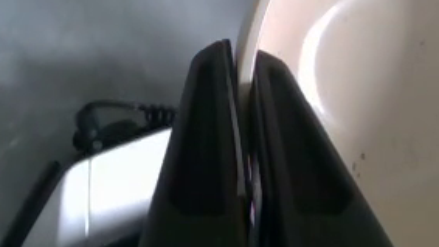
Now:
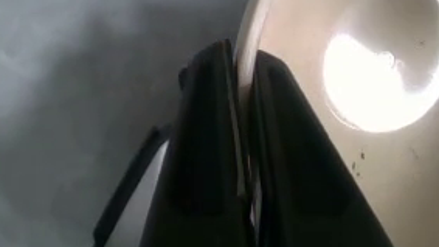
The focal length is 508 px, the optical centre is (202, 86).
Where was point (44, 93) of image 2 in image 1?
out of view
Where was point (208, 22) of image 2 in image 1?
[82, 78]
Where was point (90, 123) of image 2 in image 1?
out of view
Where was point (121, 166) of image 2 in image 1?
out of view
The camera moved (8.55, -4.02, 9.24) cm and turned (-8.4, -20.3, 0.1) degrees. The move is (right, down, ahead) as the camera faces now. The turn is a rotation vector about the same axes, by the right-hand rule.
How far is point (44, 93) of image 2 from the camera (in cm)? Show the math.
Match in image 1: out of view, so can't triangulate
Depth by eye ≈ 64.8 cm
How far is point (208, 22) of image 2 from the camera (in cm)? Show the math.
Match in image 1: (82, 78)
Lens distortion: small
With the camera's turn undone = (82, 78) rotated by (8.4, 20.3, -0.1) degrees = (264, 3)
Disparity in x = 264 - 208 = 56 px
Pixels from centre = 264 - 202 = 62 px
Depth = (focal length * move right - pixels from centre * move ahead) / disparity = (508 * 8.55 - 62 * 9.24) / 56 = (4343.4 - 572.88) / 56 = 3770.52 / 56 = 67.3 cm
